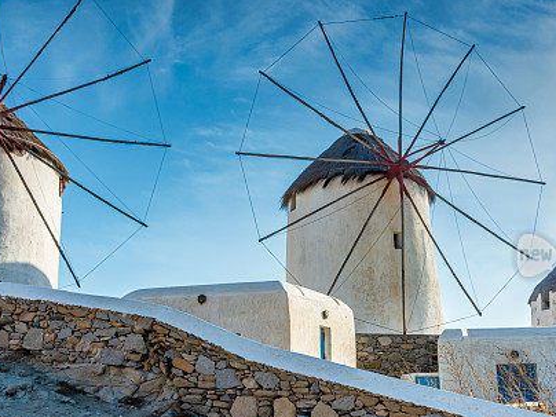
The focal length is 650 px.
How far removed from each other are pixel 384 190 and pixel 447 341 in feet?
17.1

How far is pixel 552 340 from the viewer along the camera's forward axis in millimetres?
10924

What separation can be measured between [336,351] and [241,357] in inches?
189

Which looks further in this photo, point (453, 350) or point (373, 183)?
point (373, 183)

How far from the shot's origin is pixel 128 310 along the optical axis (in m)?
6.93

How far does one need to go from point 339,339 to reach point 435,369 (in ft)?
17.6

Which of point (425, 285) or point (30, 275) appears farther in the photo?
point (425, 285)

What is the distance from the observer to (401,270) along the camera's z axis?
54.2 feet

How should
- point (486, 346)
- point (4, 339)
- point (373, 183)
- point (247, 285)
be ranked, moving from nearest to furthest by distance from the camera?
1. point (4, 339)
2. point (247, 285)
3. point (486, 346)
4. point (373, 183)

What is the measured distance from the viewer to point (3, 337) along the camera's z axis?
7505 mm

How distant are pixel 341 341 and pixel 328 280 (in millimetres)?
5762

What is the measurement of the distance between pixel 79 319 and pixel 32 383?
87cm

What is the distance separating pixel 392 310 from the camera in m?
16.1

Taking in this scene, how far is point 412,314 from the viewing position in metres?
16.2

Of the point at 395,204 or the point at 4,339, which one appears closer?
the point at 4,339

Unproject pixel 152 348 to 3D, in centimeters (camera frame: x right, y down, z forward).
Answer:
(-132, 148, 670)

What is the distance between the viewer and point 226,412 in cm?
606

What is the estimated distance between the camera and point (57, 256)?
14.7 m

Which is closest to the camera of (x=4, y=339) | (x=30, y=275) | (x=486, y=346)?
(x=4, y=339)

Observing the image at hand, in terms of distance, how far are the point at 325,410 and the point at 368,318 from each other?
34.5 feet

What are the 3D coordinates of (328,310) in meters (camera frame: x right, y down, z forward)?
(0.82, 1.68, 10.53)

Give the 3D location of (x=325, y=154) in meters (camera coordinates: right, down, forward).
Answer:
(1.32, -1.46, 18.18)

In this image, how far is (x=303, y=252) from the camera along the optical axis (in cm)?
1758
